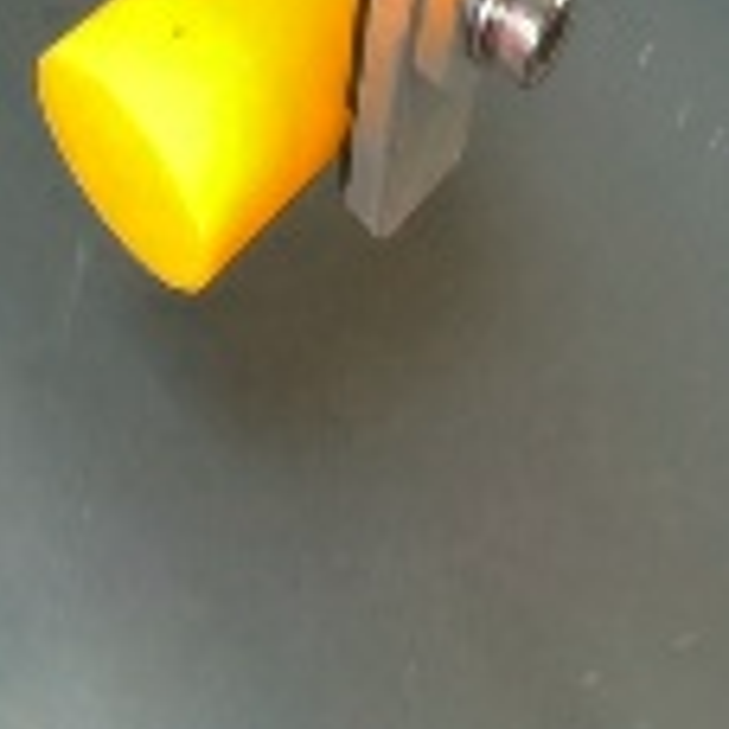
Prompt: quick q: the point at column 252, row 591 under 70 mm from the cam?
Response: Nope

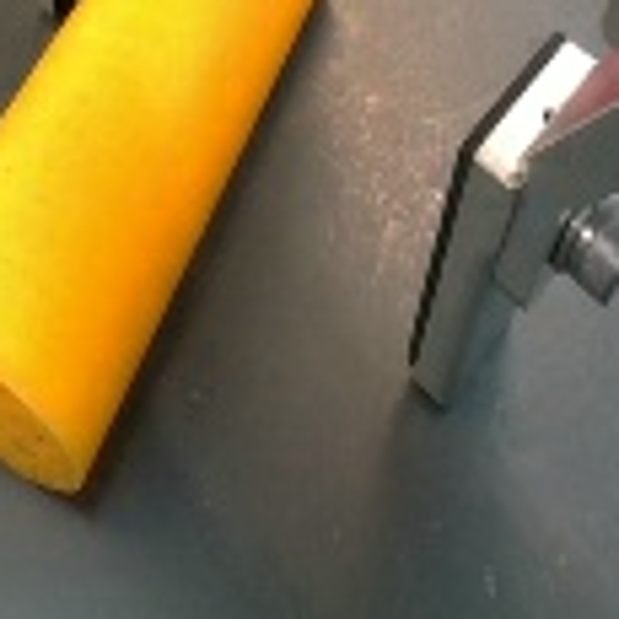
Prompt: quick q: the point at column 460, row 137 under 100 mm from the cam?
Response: Nope

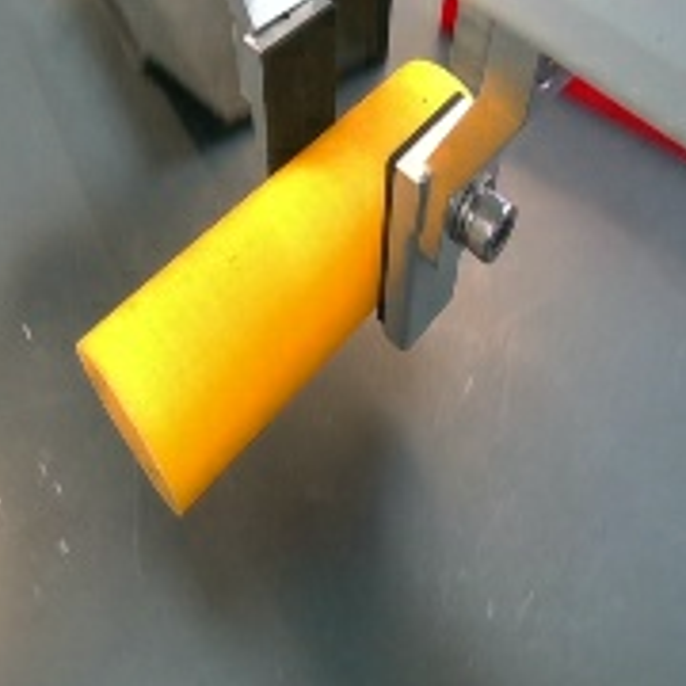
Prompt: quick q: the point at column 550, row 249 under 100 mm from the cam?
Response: Nope

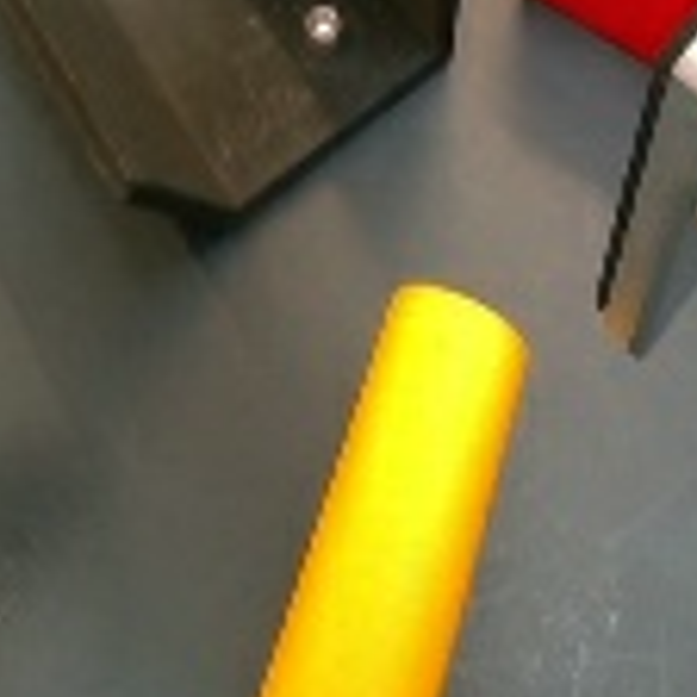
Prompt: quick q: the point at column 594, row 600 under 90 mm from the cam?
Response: Nope

